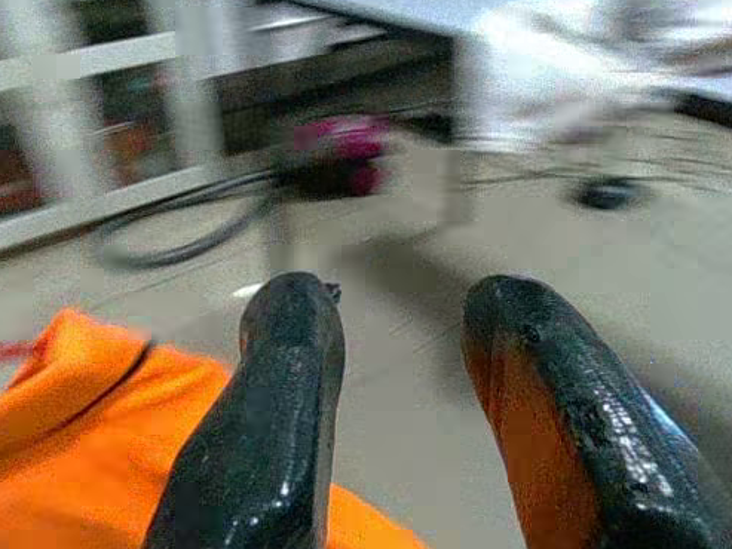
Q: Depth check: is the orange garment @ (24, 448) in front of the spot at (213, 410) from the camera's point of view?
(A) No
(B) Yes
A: A
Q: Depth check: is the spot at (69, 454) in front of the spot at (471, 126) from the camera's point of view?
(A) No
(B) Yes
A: B
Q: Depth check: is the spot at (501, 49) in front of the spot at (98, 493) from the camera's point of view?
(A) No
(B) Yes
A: A
